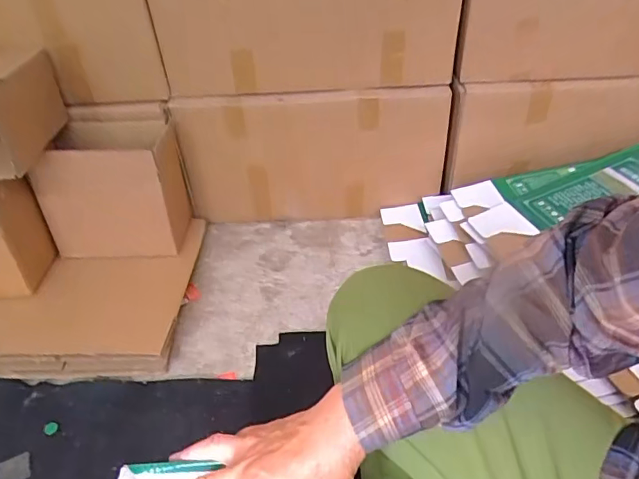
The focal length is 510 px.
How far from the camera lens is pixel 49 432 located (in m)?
0.84

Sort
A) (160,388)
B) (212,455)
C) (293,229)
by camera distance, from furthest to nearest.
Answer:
1. (293,229)
2. (160,388)
3. (212,455)

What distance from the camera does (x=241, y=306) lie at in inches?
40.80

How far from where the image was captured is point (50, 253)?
105.3 centimetres

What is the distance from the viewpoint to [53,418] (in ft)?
2.83

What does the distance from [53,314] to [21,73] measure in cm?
44.1

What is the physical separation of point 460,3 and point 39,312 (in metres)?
1.03

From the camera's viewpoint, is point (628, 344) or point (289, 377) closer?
point (628, 344)

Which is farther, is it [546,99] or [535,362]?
[546,99]

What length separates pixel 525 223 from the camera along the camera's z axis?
95.3 cm

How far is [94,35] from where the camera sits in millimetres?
987

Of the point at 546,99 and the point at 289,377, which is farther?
the point at 546,99

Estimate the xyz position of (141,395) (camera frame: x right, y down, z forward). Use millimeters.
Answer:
(-313, 274, 889)

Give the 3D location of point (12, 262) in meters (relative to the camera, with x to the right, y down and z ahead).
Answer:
(-0.573, 0.042, 0.945)

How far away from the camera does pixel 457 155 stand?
42.65 inches

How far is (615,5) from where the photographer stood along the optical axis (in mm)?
948

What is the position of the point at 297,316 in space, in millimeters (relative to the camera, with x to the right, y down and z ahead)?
(-44, 153, 1006)

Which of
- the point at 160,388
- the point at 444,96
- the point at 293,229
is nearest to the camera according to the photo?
the point at 160,388

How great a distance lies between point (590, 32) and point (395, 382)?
3.103ft

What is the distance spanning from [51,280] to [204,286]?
306 mm

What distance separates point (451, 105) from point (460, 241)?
0.936 ft

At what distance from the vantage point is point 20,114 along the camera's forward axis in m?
0.88

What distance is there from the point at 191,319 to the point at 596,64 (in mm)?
969
